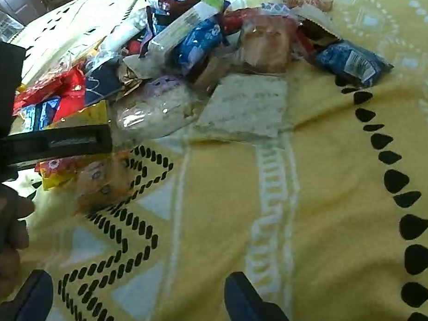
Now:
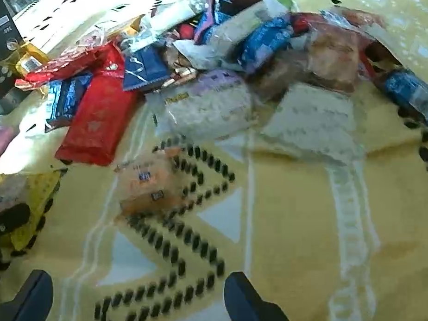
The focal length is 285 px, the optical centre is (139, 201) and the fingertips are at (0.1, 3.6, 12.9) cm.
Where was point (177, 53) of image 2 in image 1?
[125, 68]
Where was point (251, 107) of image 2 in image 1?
[189, 104]
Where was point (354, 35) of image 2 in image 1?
[282, 20]
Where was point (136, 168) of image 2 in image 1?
[91, 170]
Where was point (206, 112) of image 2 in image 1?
[149, 116]
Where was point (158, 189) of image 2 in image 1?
[106, 184]
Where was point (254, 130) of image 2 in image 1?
[193, 123]
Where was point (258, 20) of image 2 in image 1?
[189, 26]
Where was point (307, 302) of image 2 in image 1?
[227, 262]
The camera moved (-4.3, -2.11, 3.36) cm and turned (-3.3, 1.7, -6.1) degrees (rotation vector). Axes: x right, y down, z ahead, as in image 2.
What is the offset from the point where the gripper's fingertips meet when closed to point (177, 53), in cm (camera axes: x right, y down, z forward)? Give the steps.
Same point in image 1: (125, 68)
Lens distortion: too large to triangulate
Estimated depth ≈ 24.5 cm
Right of the camera ≈ 3.7 cm
Down from the camera ≈ -14.2 cm
Offset = (right, down, depth) - fingertips = (3.7, -14.2, 24.5) - (0.1, 3.6, 12.9) = (3.6, -17.8, 11.6) cm
Is that point where the fingertips would close? no
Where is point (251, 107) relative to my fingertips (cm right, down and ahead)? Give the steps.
Same point in image 1: (189, 104)
Lens distortion: too large to triangulate
Estimated depth ≈ 20.0 cm
Right of the camera ≈ 8.7 cm
Down from the camera ≈ -7.3 cm
Offset = (right, down, depth) - fingertips = (8.7, -7.3, 20.0) - (0.1, 3.6, 12.9) = (8.6, -10.9, 7.1) cm
Is that point where the fingertips would close? no
